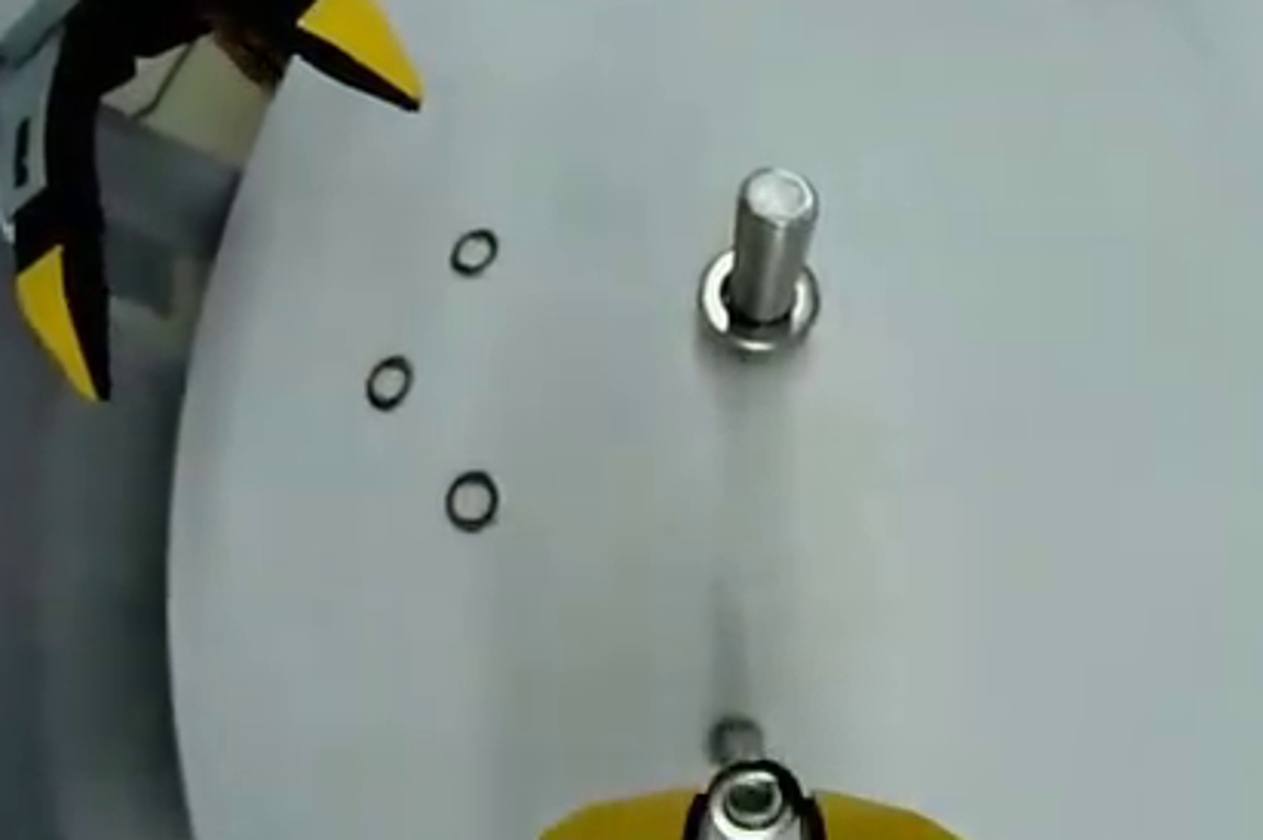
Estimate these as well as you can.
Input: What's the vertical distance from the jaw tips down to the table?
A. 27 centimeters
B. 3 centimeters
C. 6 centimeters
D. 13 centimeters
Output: C
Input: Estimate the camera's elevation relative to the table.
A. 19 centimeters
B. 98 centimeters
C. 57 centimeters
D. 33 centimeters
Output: A
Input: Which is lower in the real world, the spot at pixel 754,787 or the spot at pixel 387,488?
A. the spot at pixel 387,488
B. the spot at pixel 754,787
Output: A
